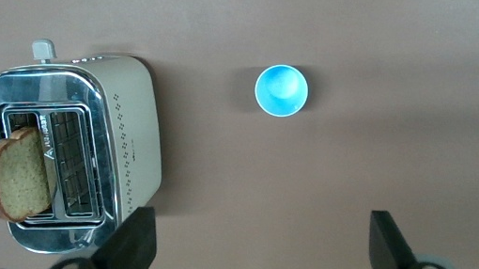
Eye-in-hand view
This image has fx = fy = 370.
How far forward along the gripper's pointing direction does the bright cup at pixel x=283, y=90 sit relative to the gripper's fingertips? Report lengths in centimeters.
44.5
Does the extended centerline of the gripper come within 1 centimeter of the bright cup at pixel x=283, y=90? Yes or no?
no
